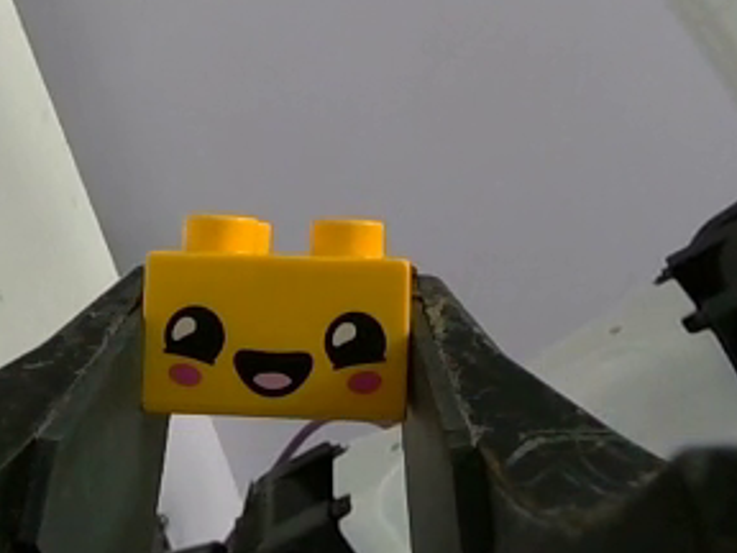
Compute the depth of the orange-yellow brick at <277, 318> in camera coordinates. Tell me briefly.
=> 0.122 m, roughly.
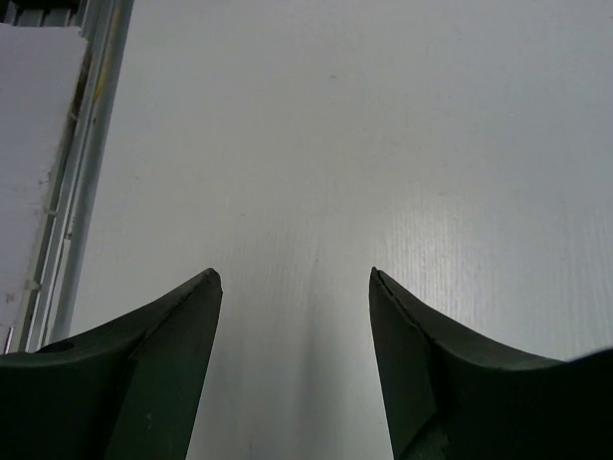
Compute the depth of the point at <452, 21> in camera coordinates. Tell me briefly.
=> 0.346 m, roughly.
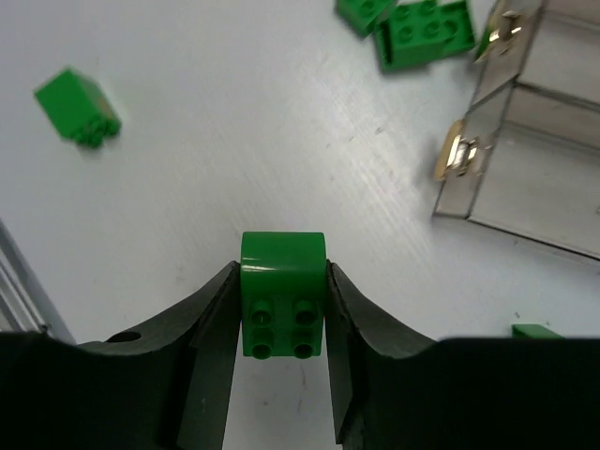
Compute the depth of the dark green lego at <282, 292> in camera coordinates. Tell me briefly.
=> 0.131 m, roughly.
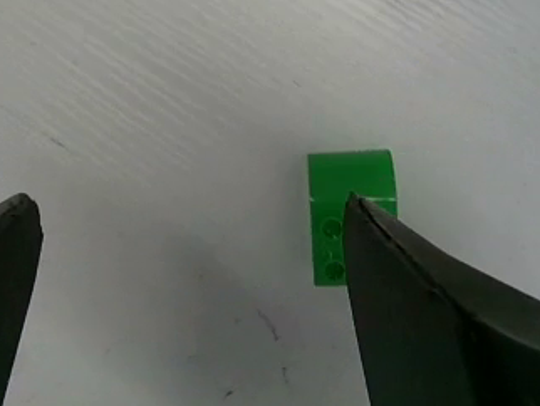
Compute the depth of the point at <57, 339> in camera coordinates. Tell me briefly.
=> 0.288 m, roughly.
